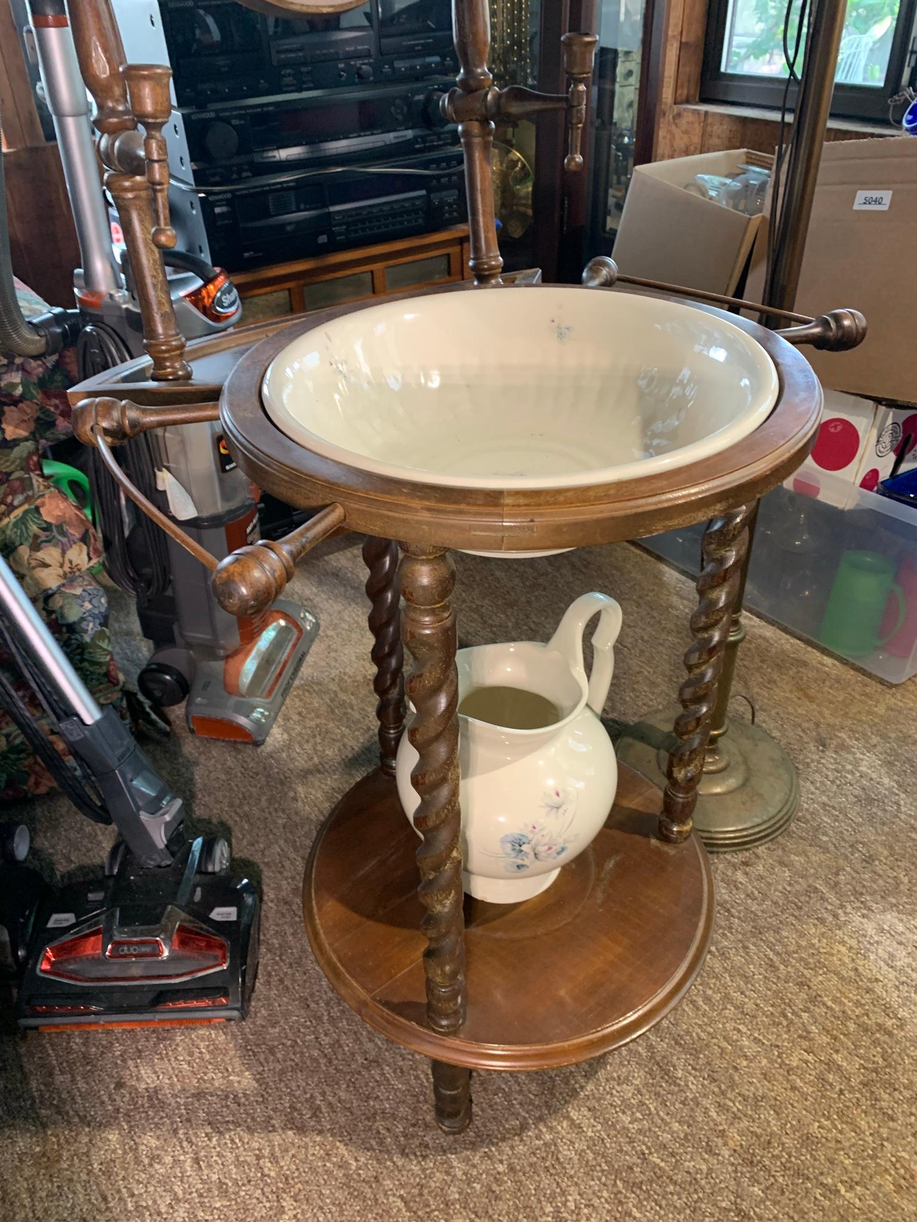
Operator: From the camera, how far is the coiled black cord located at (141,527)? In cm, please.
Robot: 153.9 cm
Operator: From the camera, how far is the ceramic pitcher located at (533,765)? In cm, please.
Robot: 112.5 cm
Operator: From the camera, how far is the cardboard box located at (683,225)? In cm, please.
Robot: 173.3 cm
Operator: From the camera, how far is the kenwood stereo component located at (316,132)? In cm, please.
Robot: 170.3 cm
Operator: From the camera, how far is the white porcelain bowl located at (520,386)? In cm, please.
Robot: 113.7 cm
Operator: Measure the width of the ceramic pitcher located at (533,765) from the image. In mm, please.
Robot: 190 mm
